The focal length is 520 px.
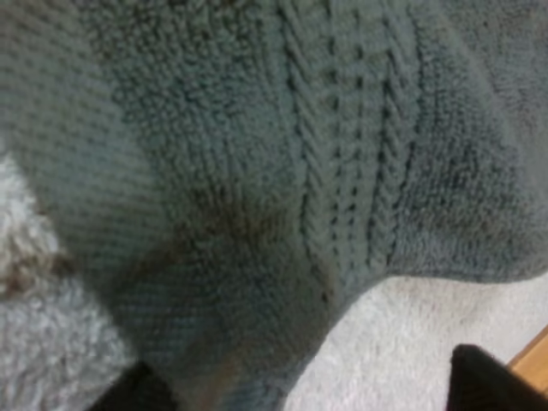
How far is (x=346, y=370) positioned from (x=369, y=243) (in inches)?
1.64

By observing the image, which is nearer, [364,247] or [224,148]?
[224,148]

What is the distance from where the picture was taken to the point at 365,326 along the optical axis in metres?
0.16

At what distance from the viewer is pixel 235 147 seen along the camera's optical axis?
0.11 meters

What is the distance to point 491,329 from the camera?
0.25m

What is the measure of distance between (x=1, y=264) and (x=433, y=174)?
12.6 cm

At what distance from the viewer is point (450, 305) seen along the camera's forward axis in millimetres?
204

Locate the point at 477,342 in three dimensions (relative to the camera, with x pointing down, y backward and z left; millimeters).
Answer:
(58, -237, -87)

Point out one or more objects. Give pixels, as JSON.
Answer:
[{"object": "cloth", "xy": [342, 171]}]

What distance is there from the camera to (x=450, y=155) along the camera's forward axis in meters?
0.17

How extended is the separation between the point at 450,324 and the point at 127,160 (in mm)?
159

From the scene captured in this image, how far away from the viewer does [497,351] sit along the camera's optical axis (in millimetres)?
263

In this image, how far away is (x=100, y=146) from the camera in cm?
9.3

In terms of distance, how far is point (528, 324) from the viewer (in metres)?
0.28

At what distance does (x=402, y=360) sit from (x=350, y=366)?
0.117 feet

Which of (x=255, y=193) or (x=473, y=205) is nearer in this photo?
(x=255, y=193)

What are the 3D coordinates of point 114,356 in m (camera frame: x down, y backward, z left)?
(0.028, -0.102, 0.033)

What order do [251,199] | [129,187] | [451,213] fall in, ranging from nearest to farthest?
[129,187]
[251,199]
[451,213]
